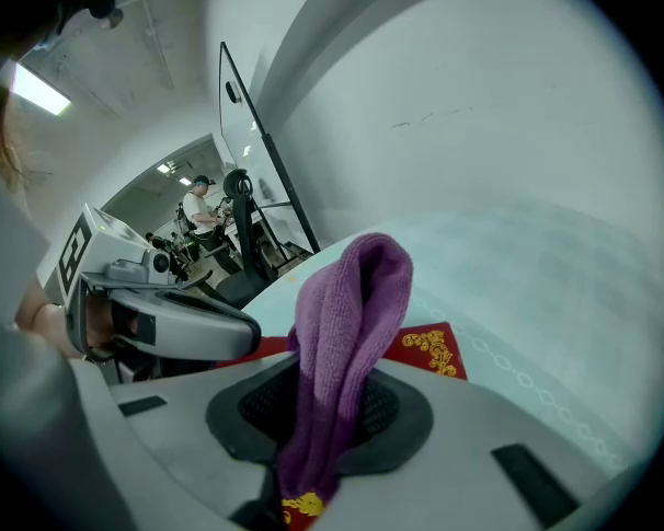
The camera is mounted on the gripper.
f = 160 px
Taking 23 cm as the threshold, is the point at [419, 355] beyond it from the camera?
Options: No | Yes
No
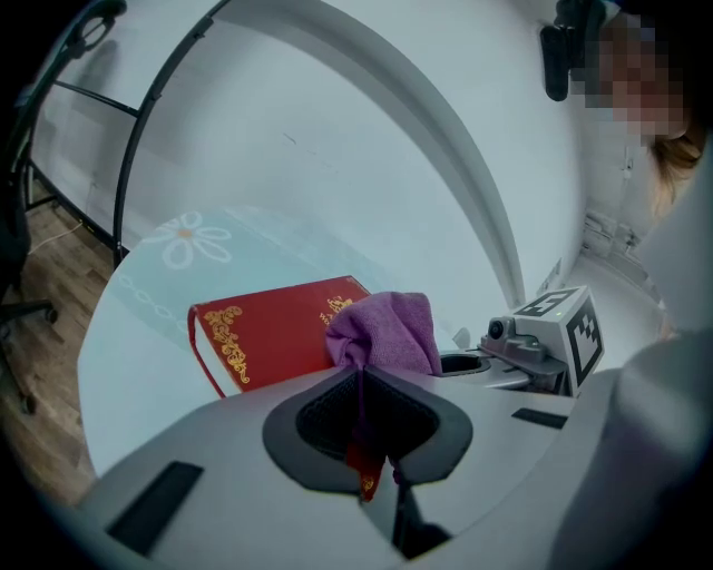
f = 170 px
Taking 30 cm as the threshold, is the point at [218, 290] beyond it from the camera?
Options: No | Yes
No
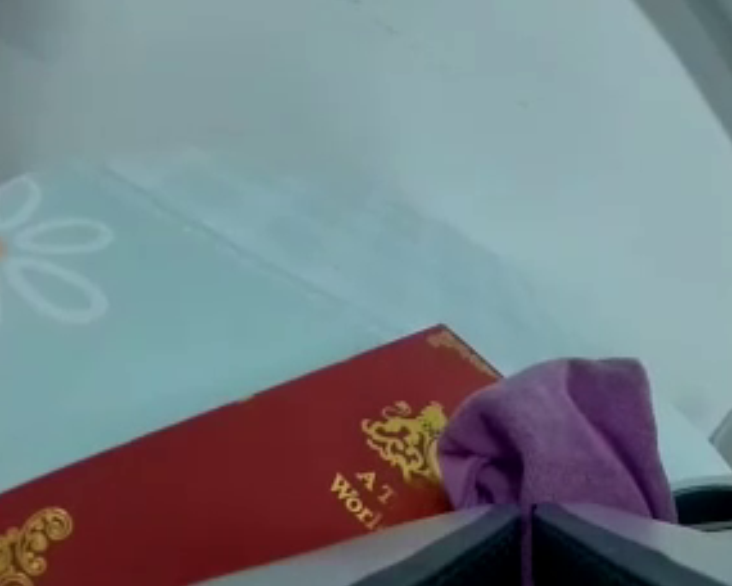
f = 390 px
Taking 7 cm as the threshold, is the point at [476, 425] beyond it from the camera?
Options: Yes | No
Yes
